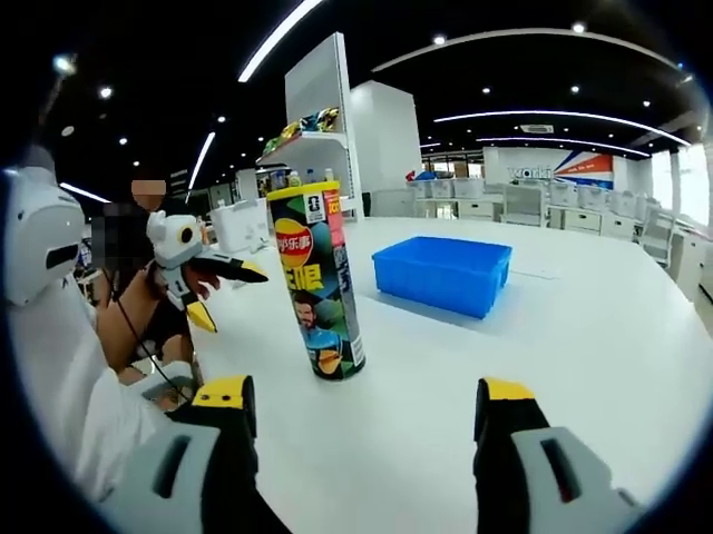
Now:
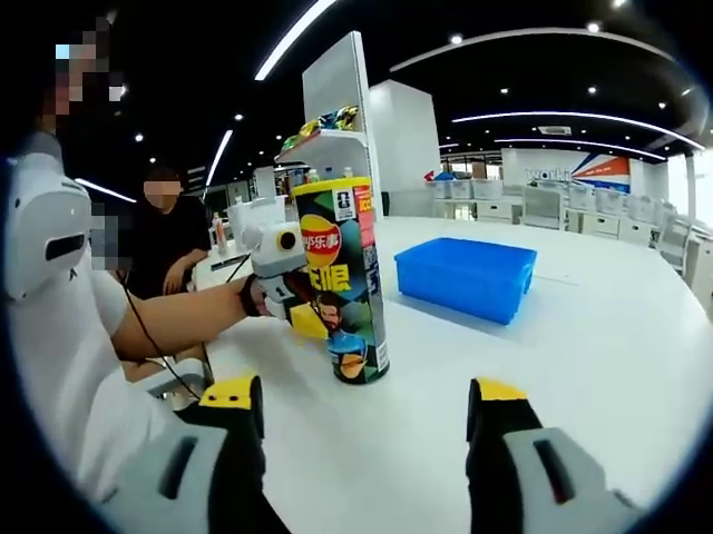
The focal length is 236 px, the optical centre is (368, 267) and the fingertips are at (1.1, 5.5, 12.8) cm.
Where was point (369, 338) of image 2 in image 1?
[343, 334]
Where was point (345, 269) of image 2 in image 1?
[317, 269]
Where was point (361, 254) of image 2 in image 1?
[332, 254]
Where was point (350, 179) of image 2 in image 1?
[324, 182]
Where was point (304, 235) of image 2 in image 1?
[278, 238]
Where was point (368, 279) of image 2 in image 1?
[339, 278]
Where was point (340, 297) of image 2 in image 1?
[313, 295]
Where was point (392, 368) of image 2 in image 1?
[368, 363]
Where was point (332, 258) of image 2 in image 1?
[305, 259]
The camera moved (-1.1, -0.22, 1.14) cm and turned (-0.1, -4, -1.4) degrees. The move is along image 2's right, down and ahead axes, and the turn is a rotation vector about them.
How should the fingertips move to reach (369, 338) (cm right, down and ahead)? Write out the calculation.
Match in image 1: (343, 334)
Lens distortion: small
Without the rotation = (343, 334) rotated by (0.1, 4, 1.4) degrees = (358, 333)
Disparity in x = 358 − 369 = -11 px
Pixels from centre = 358 − 368 = -10 px
Depth = (focal length × move right − pixels from centre × move ahead) ÷ disparity = (236 × (-1.1) − (-10) × 1.14) ÷ (-11) = (-259.6 − (-11.4)) ÷ (-11) = -248.2 ÷ (-11) = 22.6 cm
Right of the camera ≈ 0.1 cm
Down from the camera ≈ 7.1 cm
From the fingertips = (right, down, depth) − fingertips = (0.1, 7.1, 22.6) − (1.1, 5.5, 12.8) = (-1.0, 1.6, 9.8) cm
Between the fingers? no
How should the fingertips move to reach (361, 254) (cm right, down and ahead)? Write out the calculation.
Match in image 1: (332, 254)
Lens distortion: small
Without the rotation = (332, 254) rotated by (0.1, 4, 1.4) degrees = (349, 253)
Disparity in x = 349 − 361 = -12 px
Pixels from centre = 349 − 368 = -19 px
Depth = (focal length × move right − pixels from centre × move ahead) ÷ disparity = (236 × (-1.1) − (-19) × 1.14) ÷ (-12) = (-259.6 − (-21.66)) ÷ (-12) = -237.94 ÷ (-12) = 19.8 cm
Right of the camera = (x − centre x) × depth ÷ focal length = (361 − 368) × 19.8 ÷ 236 = -0.6 cm
Down from the camera = (y − centre y) × depth ÷ focal length = (254 − 267) × 19.8 ÷ 236 = -1.1 cm
From the fingertips = (right, down, depth) − fingertips = (-0.6, -1.1, 19.8) − (1.1, 5.5, 12.8) = (-1.7, -6.6, 7.0) cm
Between the fingers? no
